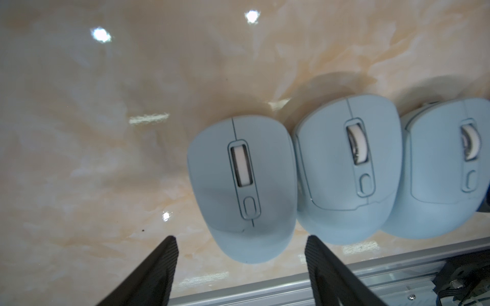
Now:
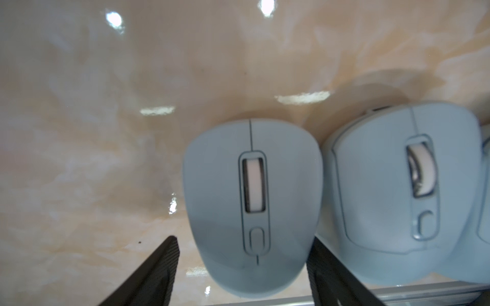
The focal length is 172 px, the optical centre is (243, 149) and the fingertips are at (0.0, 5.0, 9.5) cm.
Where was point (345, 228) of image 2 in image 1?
[310, 194]
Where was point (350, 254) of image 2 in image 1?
[317, 215]
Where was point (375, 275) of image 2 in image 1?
[338, 231]
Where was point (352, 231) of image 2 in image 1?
[315, 197]
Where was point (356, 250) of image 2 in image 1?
[320, 211]
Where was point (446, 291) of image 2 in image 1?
[416, 261]
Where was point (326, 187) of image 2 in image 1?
[297, 163]
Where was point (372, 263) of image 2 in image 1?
[333, 220]
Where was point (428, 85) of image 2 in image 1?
[365, 83]
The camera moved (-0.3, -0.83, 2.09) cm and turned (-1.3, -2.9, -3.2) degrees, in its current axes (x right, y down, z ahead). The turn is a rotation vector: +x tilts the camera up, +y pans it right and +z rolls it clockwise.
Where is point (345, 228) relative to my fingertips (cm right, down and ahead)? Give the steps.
Same point in image 1: (310, 194)
Lens distortion: small
With the camera's turn undone = (310, 194) rotated by (1.3, 2.9, 3.2) degrees = (317, 195)
Parallax in y = 195 - 228 = -33 px
Pixels from centre = 195 - 149 = 46 px
Depth = (focal length * move down - pixels from centre * move ahead) / parallax = (172 * (-0.83) - 46 * 2.09) / (-33) = (-142.76 - 96.14) / (-33) = -238.9 / (-33) = 7.2 cm
Right of the camera: about 4.3 cm
Down from the camera: about 3.1 cm
Offset = (right, down, depth) - fingertips = (4.3, 3.1, 7.2) - (0.0, 5.0, 9.5) = (4.3, -1.9, -2.3) cm
Would closing now pinch that exact spot? no
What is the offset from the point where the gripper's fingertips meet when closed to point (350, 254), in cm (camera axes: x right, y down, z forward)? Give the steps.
Same point in image 1: (317, 215)
Lens distortion: small
With the camera's turn undone = (317, 215) rotated by (1.3, 2.9, 3.2) degrees = (323, 216)
Parallax in y = 216 - 254 = -38 px
Pixels from centre = 216 - 149 = 67 px
Depth = (focal length * move down - pixels from centre * move ahead) / parallax = (172 * (-0.83) - 67 * 2.09) / (-38) = (-142.76 - 140.03) / (-38) = -282.79 / (-38) = 7.4 cm
Right of the camera: about 4.7 cm
Down from the camera: about 4.3 cm
Offset = (right, down, depth) - fingertips = (4.7, 4.3, 7.4) - (0.0, 5.0, 9.5) = (4.7, -0.7, -2.1) cm
Would closing now pinch that exact spot? maybe
